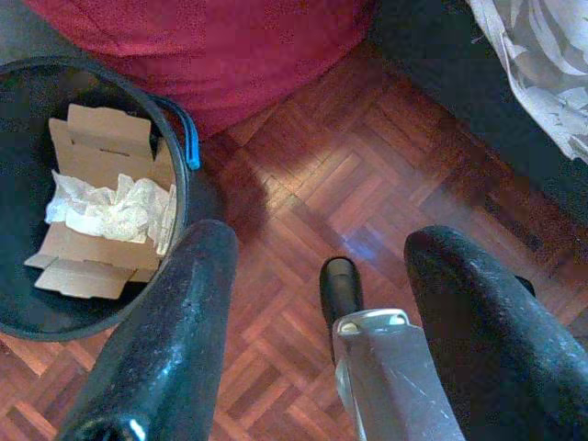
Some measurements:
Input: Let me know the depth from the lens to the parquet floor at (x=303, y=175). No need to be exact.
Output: Around 0.64 meters
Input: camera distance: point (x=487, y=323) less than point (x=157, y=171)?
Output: Yes
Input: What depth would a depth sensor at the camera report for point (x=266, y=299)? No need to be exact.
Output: Around 0.65 meters
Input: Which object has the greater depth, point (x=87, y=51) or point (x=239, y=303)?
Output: Point (x=239, y=303)
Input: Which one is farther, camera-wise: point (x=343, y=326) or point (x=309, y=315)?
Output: Point (x=309, y=315)
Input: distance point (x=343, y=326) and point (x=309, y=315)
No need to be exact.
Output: Around 0.29 meters
